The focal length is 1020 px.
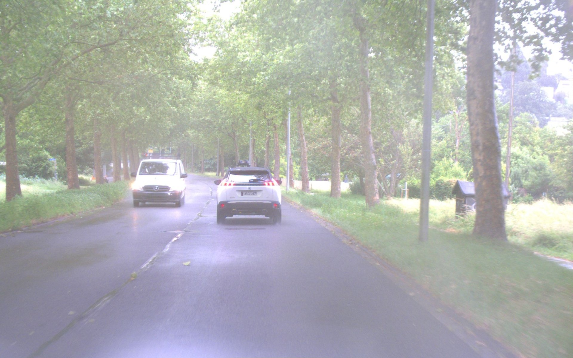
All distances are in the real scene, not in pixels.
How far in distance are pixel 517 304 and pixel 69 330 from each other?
463 cm

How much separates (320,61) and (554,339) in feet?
109

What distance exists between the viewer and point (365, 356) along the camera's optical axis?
8.38 metres

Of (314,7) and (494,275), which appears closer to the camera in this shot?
(494,275)

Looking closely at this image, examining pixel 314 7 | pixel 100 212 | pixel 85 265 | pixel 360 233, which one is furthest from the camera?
pixel 314 7

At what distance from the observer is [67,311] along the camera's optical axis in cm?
1069

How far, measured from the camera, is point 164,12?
130ft

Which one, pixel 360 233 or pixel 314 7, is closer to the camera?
pixel 360 233

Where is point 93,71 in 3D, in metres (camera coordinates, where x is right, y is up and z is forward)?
(-8.86, 4.77, 47.32)

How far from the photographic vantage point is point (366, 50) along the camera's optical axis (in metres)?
40.2

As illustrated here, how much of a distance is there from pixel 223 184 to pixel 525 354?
2124 cm

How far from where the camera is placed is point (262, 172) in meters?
27.1

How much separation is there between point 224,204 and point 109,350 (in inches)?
716

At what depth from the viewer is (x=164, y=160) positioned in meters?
41.8

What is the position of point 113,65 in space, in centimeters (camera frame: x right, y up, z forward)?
(-789, 506, 4727)

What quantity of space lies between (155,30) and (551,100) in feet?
106

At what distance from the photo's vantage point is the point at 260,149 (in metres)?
26.8

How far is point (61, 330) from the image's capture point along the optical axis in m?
9.47

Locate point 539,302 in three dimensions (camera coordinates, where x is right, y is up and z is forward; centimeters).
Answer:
(269, -134, 1082)

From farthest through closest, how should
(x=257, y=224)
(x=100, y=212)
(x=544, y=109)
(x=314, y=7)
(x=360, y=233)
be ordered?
(x=314, y=7) → (x=100, y=212) → (x=257, y=224) → (x=360, y=233) → (x=544, y=109)

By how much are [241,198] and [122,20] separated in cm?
1692

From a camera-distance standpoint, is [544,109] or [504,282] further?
[504,282]

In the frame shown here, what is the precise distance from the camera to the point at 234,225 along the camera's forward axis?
26806mm
